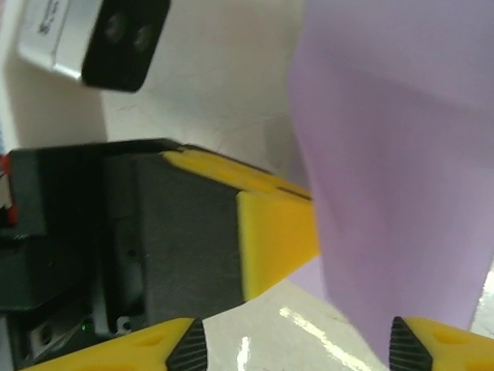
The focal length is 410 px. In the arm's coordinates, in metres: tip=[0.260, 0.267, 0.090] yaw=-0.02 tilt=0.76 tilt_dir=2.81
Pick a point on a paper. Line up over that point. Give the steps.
Paper: pixel (433, 35)
Spot straight below the gripper: (443, 237)
Offset right in the image ≈ -0.007 m
Offset up in the image ≈ 0.071 m
Image right, in the arm's axes = (cos(yaw), sin(yaw)) = (cos(-0.02), sin(-0.02)) = (1.000, -0.020)
Image up, in the arm's axes = (-sin(yaw), cos(yaw)) = (0.020, 1.000)
Move = offset right · image right + offset up · image up = -0.007 · (1.000, -0.020) + 0.071 · (0.020, 1.000) = (-0.006, 0.071) m
Goal = tip + move = (0.260, 0.267) + (-0.006, 0.071) = (0.254, 0.338) m
Length of the move = √((-0.006)² + 0.071²) = 0.071 m
Lined up already (within 0.02 m)? 0.071 ≥ 0.02, so no
